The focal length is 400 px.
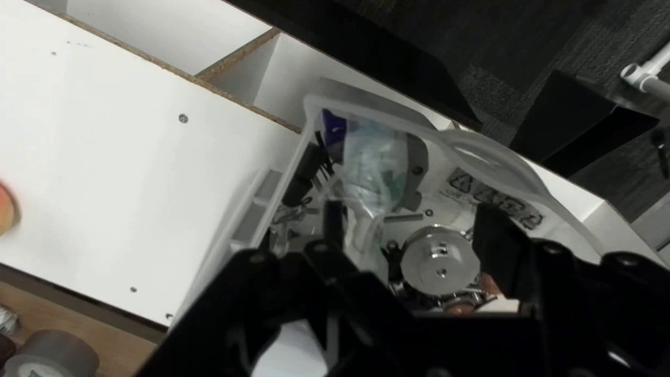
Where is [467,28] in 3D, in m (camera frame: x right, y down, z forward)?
(0.334, -0.405, 1.009)

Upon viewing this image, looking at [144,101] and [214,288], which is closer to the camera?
[214,288]

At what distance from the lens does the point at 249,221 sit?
0.270 m

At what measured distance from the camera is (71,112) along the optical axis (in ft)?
1.108

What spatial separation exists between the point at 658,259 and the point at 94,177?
685mm

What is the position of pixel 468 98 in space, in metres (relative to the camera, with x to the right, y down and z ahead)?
(0.368, -0.248, 1.097)

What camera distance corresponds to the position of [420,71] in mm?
797

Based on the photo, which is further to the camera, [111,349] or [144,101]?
[111,349]

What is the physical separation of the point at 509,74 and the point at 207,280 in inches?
41.39

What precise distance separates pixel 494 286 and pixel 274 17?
0.509m

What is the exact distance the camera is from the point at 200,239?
0.392 m

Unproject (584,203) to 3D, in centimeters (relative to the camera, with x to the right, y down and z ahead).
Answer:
(42.2, 2.6, 67.1)

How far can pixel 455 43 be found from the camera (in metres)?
1.029

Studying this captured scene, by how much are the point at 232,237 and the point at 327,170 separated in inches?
3.45

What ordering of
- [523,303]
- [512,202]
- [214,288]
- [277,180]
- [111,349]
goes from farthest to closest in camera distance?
1. [111,349]
2. [277,180]
3. [512,202]
4. [523,303]
5. [214,288]

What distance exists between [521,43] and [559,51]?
0.102 m

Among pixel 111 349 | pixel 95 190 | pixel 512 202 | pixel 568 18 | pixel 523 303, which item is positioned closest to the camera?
pixel 523 303

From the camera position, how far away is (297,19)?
617 mm

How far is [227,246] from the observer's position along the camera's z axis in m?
0.245

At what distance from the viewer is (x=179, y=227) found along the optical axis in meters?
0.387

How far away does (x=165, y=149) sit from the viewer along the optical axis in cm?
34.6

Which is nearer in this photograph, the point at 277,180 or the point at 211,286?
the point at 211,286

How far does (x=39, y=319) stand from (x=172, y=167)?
1.486 feet
